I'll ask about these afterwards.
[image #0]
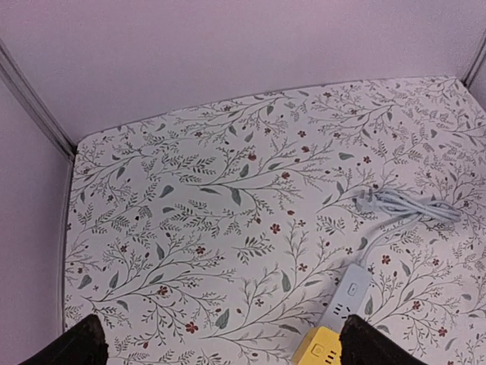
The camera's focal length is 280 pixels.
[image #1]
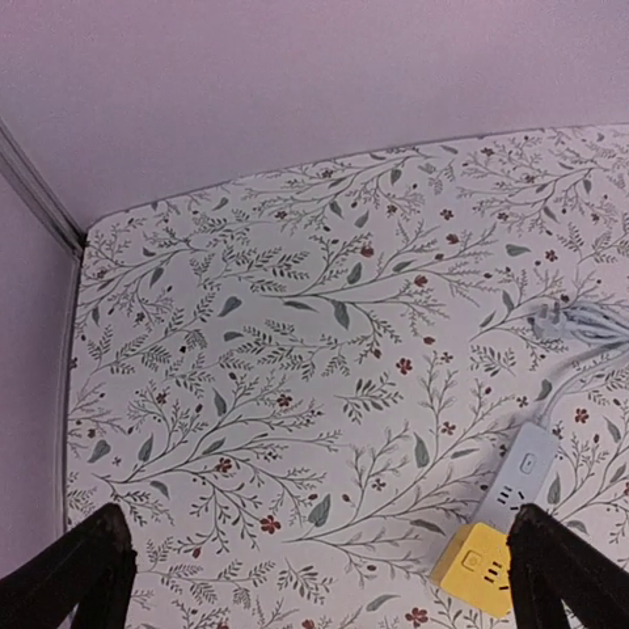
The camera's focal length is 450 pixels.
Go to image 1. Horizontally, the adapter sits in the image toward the right.
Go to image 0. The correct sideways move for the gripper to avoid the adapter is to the left.
